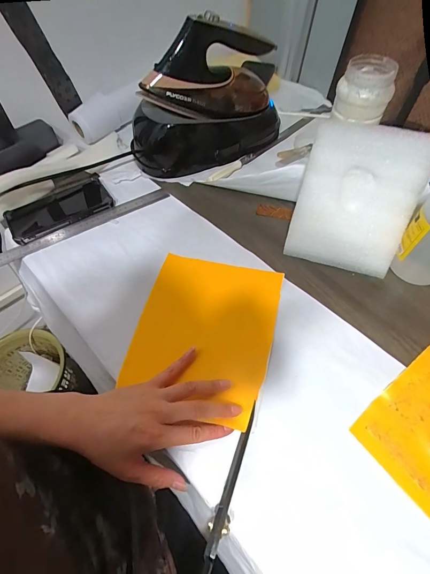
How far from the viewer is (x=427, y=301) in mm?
413

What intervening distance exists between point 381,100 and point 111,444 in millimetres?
564

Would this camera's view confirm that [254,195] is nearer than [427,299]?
No

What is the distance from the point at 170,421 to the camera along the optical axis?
31.0 cm

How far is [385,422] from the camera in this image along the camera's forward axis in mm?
332

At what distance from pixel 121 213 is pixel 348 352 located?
1.371ft

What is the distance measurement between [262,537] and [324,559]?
59 mm

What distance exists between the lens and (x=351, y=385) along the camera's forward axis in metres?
0.35

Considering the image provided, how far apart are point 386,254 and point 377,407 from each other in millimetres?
207

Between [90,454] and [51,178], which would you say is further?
[51,178]

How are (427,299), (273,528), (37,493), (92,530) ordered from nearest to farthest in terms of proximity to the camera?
(37,493), (273,528), (92,530), (427,299)

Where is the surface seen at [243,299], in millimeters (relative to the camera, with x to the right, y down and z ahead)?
(40, 17, 417)

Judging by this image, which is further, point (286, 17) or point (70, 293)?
point (286, 17)

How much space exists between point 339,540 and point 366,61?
603 mm

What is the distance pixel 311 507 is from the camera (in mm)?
304

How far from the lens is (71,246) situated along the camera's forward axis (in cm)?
49.3

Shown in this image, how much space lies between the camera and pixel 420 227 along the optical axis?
373 mm

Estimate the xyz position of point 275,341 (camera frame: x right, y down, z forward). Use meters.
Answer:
(0.078, 0.070, 0.386)

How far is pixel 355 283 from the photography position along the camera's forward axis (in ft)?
1.43

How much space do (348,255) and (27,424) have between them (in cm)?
44.7

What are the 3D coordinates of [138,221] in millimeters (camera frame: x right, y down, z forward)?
(-130, -111, 516)

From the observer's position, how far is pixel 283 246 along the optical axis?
46.3 cm

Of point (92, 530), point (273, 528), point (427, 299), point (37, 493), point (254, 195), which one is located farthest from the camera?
point (254, 195)
